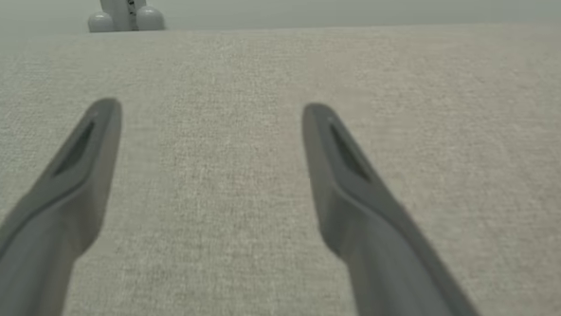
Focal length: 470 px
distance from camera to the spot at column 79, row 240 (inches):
3.2
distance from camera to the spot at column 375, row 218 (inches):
3.2
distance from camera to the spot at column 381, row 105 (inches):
10.6
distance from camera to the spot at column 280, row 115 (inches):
10.3
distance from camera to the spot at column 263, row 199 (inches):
8.4
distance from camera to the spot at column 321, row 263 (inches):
7.6
